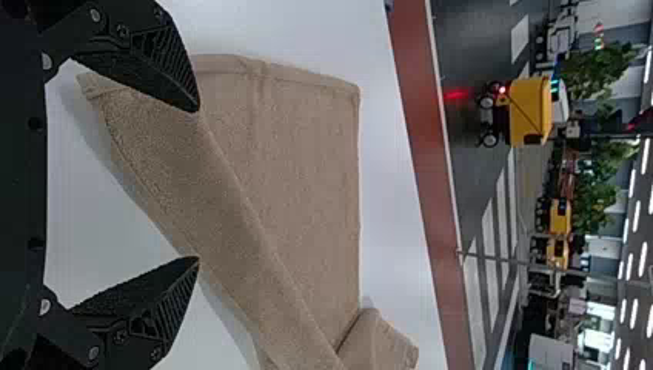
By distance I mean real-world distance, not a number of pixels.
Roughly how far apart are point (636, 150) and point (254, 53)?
14207 millimetres

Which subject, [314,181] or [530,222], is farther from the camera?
[530,222]

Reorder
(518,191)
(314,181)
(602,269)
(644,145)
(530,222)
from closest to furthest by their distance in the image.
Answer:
(314,181) < (518,191) < (530,222) < (644,145) < (602,269)

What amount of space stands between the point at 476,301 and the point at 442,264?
1.66 m

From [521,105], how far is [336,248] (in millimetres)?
4195

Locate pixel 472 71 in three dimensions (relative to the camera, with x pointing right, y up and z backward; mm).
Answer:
(1696, 1306, -3871)

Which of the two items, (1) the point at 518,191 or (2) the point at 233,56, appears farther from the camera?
(1) the point at 518,191

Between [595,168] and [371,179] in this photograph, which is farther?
[595,168]

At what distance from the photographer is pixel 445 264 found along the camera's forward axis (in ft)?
11.46

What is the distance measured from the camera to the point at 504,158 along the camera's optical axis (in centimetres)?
552.2

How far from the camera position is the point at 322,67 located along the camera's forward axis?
1.311 feet

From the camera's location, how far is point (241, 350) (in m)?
0.33

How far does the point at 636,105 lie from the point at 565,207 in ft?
16.56

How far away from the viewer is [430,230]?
3022 millimetres

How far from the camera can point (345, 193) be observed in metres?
0.45

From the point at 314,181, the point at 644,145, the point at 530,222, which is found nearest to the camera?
the point at 314,181

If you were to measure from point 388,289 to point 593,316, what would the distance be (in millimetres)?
12444

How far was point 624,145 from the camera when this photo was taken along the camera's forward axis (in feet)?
34.75

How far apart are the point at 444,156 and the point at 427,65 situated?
901 mm

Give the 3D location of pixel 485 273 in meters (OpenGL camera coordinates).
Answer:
(2.370, -1.340, -4.938)

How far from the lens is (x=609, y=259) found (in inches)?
454.03

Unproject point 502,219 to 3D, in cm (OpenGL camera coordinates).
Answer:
(293.3, -60.1, -552.3)

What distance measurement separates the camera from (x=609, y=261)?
1153.8 centimetres
